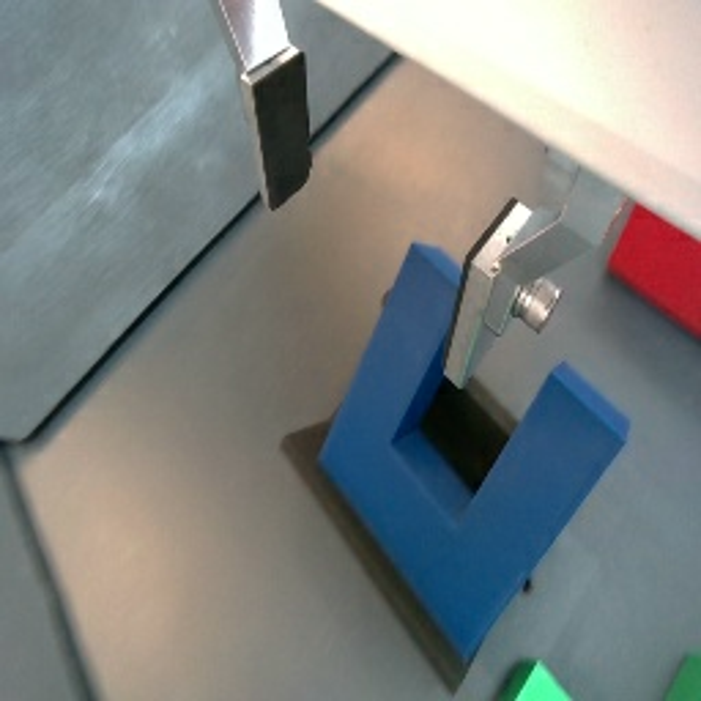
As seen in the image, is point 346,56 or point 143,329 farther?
point 346,56

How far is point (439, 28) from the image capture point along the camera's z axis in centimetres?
6.8

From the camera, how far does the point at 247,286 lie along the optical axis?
31.5 centimetres

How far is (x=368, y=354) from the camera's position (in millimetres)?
206

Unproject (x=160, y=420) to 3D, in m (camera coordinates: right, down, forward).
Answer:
(-0.124, 0.036, 0.288)

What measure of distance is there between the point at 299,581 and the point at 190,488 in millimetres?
84

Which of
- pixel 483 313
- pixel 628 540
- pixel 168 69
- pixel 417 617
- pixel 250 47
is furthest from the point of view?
pixel 168 69

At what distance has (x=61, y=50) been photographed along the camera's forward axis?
0.285m

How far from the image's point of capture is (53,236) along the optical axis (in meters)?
0.290

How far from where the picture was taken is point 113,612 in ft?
0.818

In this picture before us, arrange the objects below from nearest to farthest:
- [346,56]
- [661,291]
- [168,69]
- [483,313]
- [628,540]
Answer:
[483,313]
[628,540]
[661,291]
[168,69]
[346,56]

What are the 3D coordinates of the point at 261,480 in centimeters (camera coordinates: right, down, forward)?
(-5.0, 6.0, 26.2)

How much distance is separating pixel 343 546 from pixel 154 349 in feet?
0.573

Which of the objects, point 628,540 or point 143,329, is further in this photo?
point 143,329

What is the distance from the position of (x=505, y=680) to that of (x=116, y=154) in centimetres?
34.2

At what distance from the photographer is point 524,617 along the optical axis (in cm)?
21.4

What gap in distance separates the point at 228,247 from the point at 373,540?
0.674ft

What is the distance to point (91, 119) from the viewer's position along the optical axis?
0.962ft

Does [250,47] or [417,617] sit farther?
[417,617]

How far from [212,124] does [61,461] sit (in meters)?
0.210

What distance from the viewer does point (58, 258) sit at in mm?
293

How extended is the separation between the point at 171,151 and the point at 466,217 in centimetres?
21.8

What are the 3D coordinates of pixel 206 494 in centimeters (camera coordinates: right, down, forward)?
(-8.5, 6.7, 26.5)
